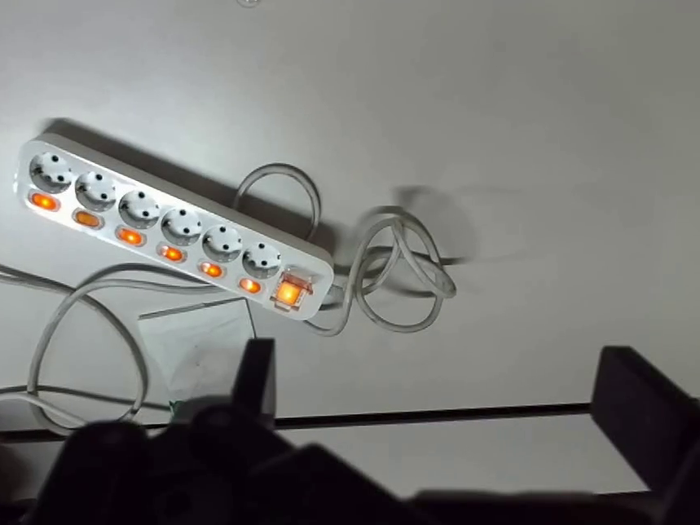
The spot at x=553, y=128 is 0 centimeters above the table.
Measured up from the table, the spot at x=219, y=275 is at 5 centimeters.
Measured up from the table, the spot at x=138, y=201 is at 3 centimeters.
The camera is 59 centimeters above the table.
